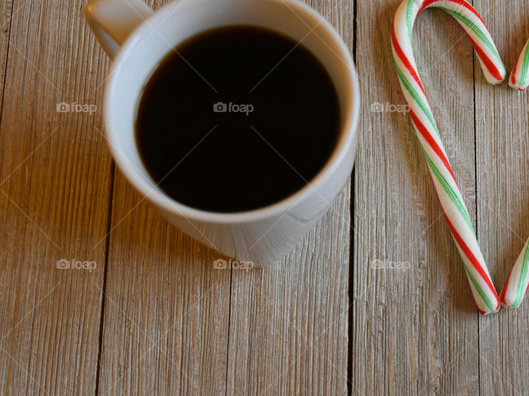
To grasp the black coffee at 237,120, what opening width is needed?
[A] 0.074 m
[B] 0.050 m
A
What's the range from the camera to the mug handle at 115,15?
[A] 0.676 m
[B] 0.324 m
B
So how far away from us is the black coffee at 237,120 in this picture?
[A] 0.539 m
[B] 0.336 m
[C] 0.210 m
[D] 0.864 m
B
What is the distance between the camera and the white coffee mug at 148,52?
[A] 0.136 m
[B] 0.211 m
[C] 0.329 m
C
